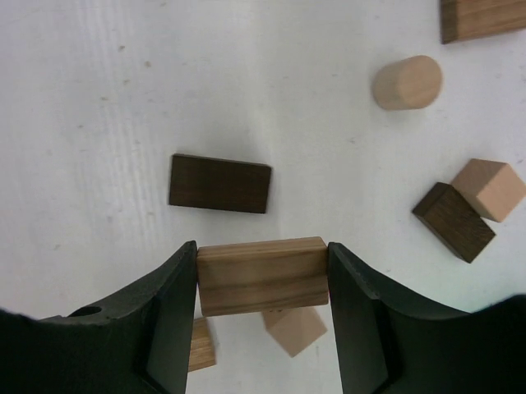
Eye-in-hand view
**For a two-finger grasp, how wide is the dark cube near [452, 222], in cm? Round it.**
3 cm

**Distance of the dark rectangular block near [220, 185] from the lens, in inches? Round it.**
7 in

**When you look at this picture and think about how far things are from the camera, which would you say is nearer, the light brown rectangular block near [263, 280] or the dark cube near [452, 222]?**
the light brown rectangular block

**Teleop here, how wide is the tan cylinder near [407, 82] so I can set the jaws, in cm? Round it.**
3 cm

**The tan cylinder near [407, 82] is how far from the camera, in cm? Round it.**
18 cm

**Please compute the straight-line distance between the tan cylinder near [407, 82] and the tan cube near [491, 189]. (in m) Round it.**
0.09 m

